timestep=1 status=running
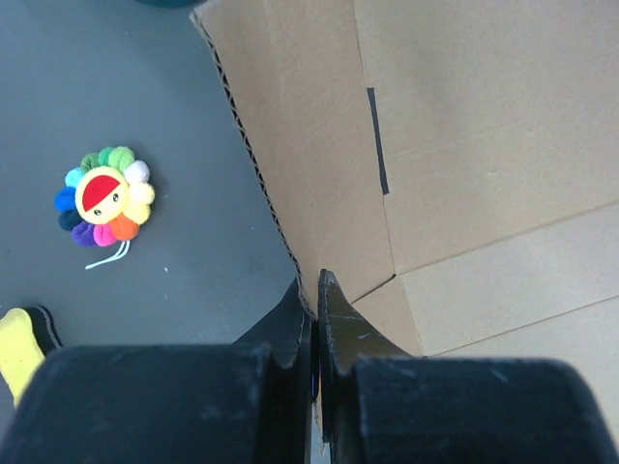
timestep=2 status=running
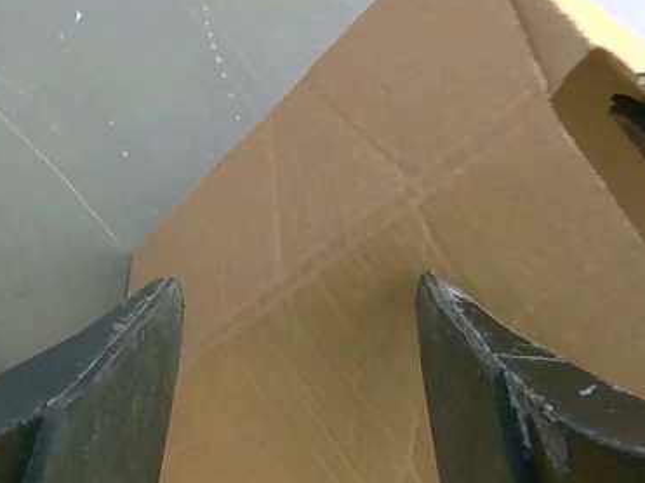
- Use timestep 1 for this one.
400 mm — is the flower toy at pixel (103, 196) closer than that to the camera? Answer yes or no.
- Yes.
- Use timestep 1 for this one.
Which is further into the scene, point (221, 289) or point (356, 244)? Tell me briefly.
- Point (221, 289) is more distant.
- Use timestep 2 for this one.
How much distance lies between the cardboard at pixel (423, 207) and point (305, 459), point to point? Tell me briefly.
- 88 mm or so.
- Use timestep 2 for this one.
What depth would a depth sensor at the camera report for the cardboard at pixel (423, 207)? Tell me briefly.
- About 147 mm.
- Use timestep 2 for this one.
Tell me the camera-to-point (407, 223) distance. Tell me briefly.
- Maybe 150 mm.
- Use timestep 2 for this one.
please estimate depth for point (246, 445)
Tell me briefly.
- The camera is 203 mm from point (246, 445).
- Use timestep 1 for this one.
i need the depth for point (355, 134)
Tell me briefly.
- 216 mm, roughly.
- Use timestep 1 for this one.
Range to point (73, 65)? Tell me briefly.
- I'd estimate 276 mm.
